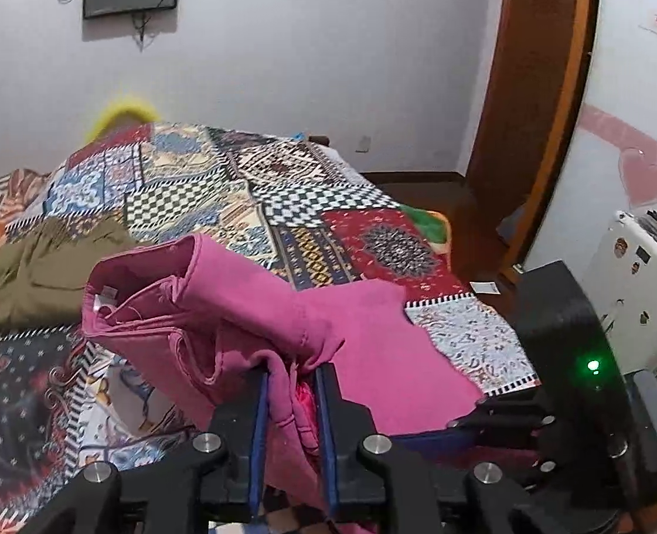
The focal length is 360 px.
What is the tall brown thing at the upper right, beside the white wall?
A wooden door and frame
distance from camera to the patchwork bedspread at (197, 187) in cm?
64.8
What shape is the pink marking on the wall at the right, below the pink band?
Heart
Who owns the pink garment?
Can't tell from the photo
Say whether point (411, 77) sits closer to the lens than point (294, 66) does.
nope
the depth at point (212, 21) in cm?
124.2
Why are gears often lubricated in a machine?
Lubrication reduces friction and wear between the gear teeth.
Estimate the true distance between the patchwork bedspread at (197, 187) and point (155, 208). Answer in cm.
9.4
